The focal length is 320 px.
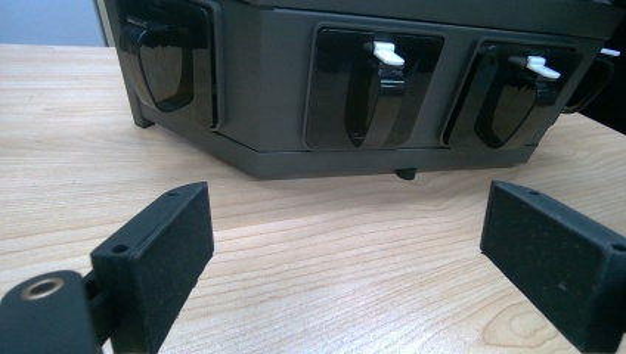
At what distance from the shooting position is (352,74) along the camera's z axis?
182 mm

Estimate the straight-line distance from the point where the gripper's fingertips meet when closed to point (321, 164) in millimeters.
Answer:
112

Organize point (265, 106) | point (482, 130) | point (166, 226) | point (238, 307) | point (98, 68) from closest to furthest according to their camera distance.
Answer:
point (166, 226), point (238, 307), point (265, 106), point (482, 130), point (98, 68)

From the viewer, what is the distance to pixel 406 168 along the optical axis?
250mm

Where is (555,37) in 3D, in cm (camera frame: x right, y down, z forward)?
(15.6, -9.0, 20.4)

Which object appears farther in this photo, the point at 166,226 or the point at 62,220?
the point at 62,220

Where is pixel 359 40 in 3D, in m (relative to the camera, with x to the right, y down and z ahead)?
(0.025, -0.074, 0.172)

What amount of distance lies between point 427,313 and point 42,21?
158.0cm

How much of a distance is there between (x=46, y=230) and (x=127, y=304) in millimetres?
150

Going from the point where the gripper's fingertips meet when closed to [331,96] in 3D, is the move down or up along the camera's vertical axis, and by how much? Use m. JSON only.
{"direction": "up", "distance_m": 0.055}

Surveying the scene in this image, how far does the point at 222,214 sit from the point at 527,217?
15.8 cm

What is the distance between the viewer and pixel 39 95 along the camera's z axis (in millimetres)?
286

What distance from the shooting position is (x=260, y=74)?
173mm

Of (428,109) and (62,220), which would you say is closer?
(62,220)

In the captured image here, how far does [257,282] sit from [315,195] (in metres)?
0.079

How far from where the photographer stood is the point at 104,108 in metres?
0.281

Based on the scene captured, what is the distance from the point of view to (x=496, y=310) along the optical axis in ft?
0.541

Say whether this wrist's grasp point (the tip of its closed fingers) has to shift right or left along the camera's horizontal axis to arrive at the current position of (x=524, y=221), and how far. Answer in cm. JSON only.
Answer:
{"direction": "right", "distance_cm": 4.6}

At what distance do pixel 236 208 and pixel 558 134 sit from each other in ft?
1.225

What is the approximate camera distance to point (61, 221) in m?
0.174

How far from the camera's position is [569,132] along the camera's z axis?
0.373 meters

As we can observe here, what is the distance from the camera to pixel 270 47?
0.544 ft

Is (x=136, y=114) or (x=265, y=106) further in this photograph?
(x=136, y=114)

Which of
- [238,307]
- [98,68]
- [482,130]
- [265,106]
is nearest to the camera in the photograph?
[238,307]

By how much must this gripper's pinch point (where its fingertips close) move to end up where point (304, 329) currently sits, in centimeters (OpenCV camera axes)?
(-1.3, 6.1, 3.0)

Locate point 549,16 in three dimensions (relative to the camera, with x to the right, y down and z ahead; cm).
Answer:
(14.5, -9.9, 19.5)

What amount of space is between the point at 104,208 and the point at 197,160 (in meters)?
0.069
